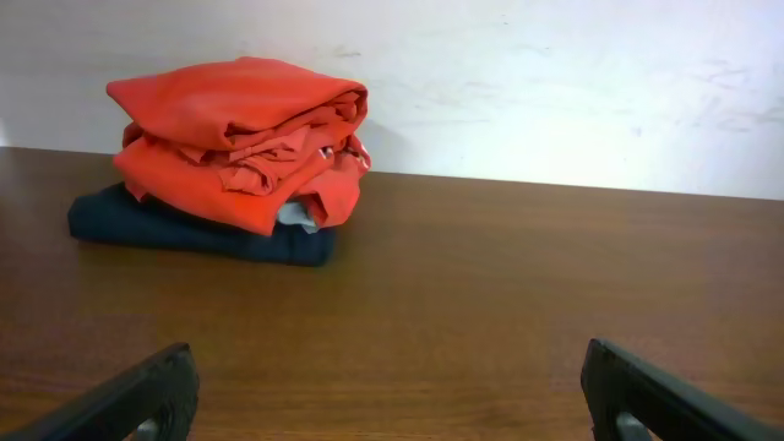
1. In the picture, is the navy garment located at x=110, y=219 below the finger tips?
no
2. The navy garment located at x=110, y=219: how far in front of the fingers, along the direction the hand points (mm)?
about 283 mm
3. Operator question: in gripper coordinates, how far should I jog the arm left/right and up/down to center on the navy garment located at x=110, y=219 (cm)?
28.2 cm to the left, then 10.0 cm down
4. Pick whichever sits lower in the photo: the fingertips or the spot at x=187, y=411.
the spot at x=187, y=411
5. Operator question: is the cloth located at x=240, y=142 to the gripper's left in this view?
yes
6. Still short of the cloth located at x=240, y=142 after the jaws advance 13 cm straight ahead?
yes
